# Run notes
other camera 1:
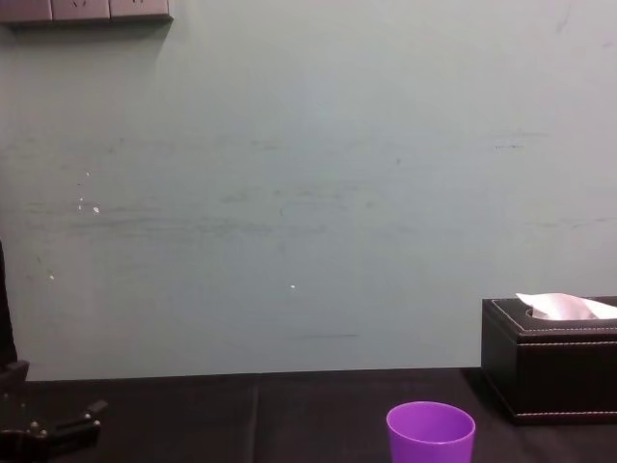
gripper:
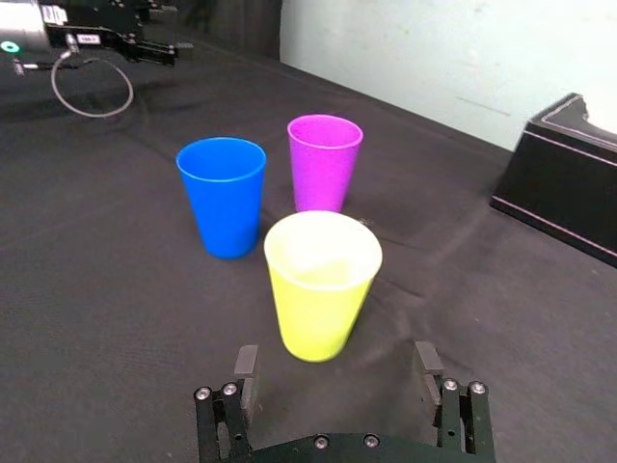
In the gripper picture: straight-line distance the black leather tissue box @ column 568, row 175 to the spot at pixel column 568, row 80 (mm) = 421
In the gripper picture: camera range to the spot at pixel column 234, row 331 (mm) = 259
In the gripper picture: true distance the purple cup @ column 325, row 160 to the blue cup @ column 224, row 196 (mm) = 90
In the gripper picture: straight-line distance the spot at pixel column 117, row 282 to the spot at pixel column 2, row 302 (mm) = 73
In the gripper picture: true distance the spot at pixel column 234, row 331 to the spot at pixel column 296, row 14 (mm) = 966
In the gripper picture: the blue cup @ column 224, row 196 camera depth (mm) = 260
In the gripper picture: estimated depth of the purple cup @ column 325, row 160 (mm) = 305
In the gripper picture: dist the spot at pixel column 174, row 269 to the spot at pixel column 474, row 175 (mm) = 347
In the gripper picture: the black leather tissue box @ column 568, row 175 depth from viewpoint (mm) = 332
